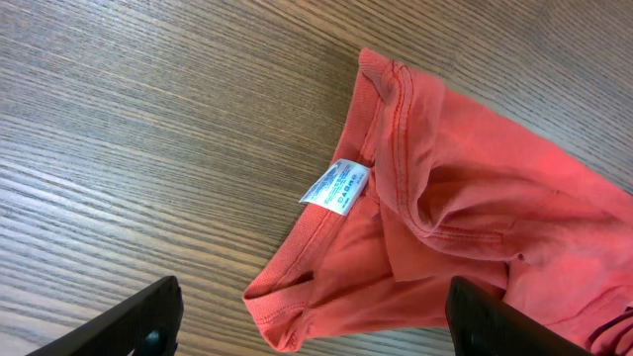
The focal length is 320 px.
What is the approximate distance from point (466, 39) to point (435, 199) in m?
0.09

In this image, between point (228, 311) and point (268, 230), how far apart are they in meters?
0.07

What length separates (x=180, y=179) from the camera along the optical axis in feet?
0.59

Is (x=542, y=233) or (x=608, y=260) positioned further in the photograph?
(x=608, y=260)

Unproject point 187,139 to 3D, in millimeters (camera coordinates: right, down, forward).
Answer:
(-70, -21, 174)

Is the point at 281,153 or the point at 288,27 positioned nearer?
the point at 288,27

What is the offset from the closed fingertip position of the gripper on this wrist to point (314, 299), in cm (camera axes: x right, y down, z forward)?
(-0.1, 4.5, 11.4)

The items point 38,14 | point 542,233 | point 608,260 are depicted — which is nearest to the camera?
point 38,14

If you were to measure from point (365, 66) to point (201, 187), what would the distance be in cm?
11.3

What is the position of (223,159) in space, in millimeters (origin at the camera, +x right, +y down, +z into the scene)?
(-53, -11, 181)

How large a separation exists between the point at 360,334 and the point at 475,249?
4.45 inches

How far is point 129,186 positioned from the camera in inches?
6.98

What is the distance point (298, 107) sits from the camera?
0.582 feet

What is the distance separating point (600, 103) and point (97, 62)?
0.30 m

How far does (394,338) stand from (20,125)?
0.28 metres

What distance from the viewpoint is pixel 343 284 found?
0.21m

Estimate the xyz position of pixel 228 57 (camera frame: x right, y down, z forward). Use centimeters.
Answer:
(-4.5, -6.2, 16.3)

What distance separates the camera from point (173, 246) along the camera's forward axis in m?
0.20

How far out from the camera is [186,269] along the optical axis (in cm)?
20.2

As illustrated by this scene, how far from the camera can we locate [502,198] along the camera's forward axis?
0.643ft

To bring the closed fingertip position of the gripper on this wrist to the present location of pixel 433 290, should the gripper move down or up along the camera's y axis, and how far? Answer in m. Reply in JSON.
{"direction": "down", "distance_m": 0.041}

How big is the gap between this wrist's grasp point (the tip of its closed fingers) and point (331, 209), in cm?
9.8

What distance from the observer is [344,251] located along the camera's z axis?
204 millimetres

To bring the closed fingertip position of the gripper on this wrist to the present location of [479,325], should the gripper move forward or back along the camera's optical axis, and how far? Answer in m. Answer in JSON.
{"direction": "back", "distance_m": 0.018}

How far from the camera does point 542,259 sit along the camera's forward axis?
0.670 feet

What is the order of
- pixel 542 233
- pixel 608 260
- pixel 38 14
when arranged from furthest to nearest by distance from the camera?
1. pixel 608 260
2. pixel 542 233
3. pixel 38 14

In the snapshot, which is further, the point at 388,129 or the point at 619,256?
the point at 619,256
